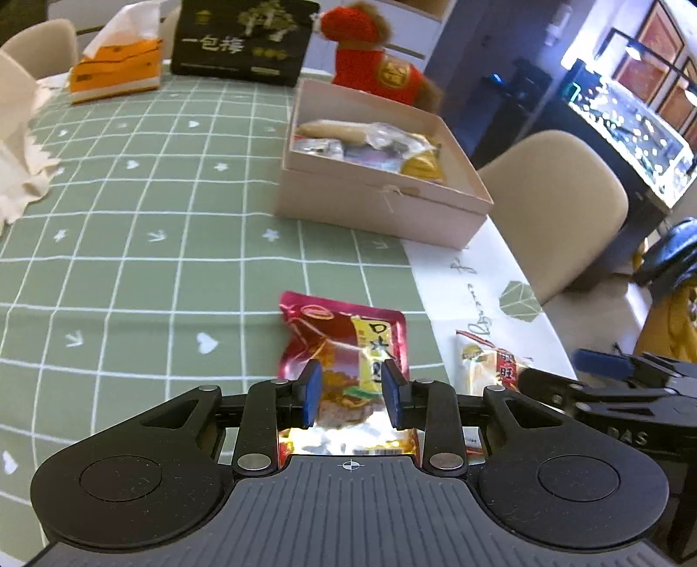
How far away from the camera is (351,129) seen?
329mm

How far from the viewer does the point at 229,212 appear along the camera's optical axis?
10.59 inches

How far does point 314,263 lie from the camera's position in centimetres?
26.4

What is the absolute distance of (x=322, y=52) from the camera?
3.448ft

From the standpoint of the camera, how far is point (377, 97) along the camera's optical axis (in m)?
0.371

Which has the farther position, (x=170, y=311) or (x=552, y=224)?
(x=552, y=224)

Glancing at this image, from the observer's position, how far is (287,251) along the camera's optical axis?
26.3 cm

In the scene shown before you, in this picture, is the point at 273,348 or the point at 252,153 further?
the point at 252,153

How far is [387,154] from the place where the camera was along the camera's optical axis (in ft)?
1.094

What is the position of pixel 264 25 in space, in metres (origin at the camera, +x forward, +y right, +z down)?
(0.384, -0.137, -0.423)

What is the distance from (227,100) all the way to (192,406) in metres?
0.456

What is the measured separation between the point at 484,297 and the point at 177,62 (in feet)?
1.941

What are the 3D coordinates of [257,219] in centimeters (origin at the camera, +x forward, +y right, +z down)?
(27.3, -8.0, -6.0)

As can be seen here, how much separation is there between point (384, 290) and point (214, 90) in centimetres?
41.1

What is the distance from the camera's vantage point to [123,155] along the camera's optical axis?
10.69 inches

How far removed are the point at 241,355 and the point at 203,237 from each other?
10.8cm

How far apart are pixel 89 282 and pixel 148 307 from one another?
5.9 cm

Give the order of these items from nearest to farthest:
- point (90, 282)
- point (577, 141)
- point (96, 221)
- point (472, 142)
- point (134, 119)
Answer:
point (90, 282) < point (96, 221) < point (134, 119) < point (577, 141) < point (472, 142)

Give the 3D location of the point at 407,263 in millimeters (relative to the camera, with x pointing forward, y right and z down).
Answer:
(297, 54, -22)

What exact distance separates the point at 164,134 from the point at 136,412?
0.313m

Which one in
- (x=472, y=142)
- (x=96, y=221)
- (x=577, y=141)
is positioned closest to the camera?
(x=96, y=221)

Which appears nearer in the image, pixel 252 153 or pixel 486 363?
pixel 486 363

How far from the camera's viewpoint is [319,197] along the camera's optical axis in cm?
26.9
